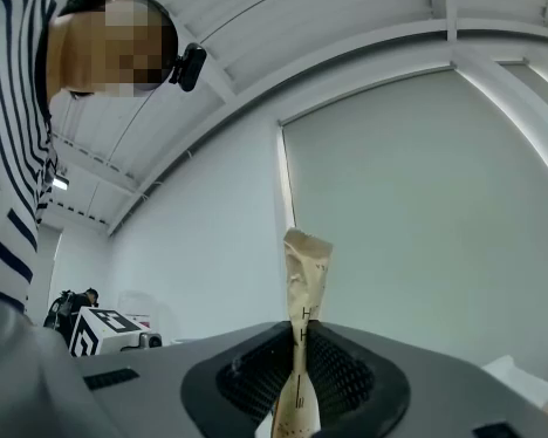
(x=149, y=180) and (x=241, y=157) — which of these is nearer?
(x=241, y=157)

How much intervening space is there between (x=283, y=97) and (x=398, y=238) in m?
1.29

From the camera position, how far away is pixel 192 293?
94.1 centimetres

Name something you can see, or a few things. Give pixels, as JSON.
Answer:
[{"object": "sachet", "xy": [298, 368]}]

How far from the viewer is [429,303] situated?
455 mm

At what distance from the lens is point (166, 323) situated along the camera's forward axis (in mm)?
995

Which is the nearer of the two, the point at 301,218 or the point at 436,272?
the point at 436,272

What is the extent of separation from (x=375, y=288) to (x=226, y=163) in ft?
3.96

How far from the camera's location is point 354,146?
92.1 cm

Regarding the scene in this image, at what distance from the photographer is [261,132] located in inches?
45.96

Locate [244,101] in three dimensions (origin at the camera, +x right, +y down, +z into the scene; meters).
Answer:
(-0.262, -0.949, 1.307)

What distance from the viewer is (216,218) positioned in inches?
41.83

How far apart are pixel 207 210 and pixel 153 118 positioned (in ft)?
4.09

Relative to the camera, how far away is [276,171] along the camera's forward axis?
1019 mm

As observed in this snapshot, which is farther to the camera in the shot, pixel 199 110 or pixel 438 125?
pixel 199 110

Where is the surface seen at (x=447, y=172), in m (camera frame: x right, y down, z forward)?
(0.799, -0.239, 0.579)

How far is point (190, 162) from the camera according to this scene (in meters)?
1.72

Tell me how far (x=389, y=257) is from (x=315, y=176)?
595 mm
